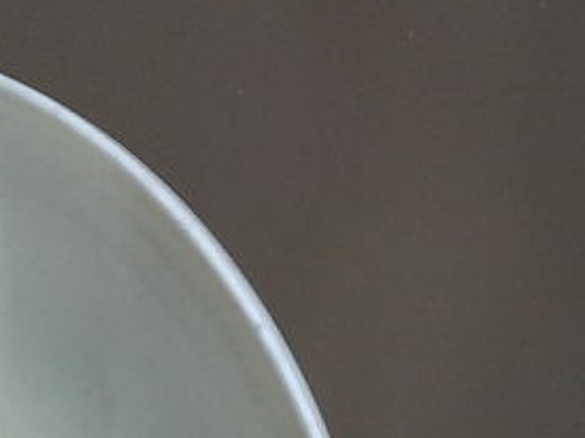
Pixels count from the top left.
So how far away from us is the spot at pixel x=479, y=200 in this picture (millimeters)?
310 millimeters.
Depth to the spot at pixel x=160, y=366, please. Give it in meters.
0.176 meters.
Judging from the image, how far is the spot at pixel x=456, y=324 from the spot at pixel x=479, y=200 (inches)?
1.6 inches.
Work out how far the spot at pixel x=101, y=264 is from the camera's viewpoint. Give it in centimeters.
17.8 centimeters.
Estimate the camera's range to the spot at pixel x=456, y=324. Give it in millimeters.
315 millimeters.
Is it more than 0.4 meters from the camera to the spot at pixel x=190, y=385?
No.
